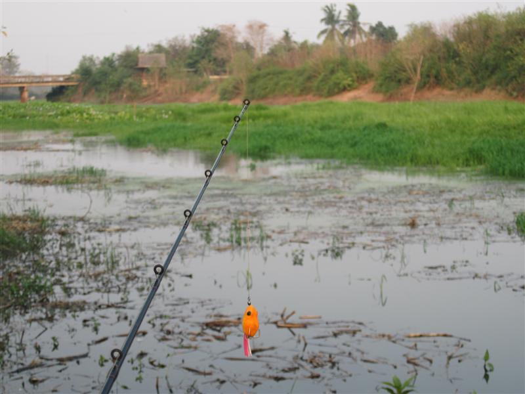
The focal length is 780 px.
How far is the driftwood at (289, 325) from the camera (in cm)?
578.9
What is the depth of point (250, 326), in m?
3.043
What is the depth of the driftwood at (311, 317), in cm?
598.8
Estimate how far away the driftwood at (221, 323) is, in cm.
584.0
